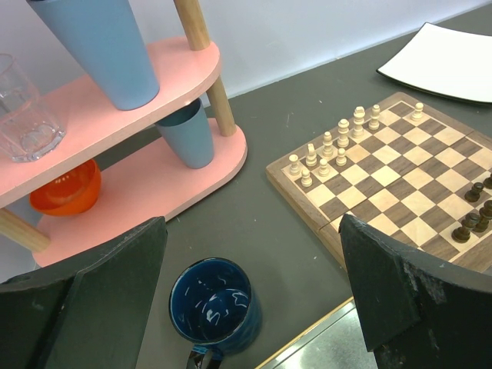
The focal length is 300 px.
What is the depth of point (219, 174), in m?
0.492
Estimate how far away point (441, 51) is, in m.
0.593
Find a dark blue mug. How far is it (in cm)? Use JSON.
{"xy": [214, 305], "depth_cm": 37.2}
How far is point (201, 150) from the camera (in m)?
0.479
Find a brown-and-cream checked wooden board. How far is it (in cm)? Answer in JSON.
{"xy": [409, 172], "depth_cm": 42.2}
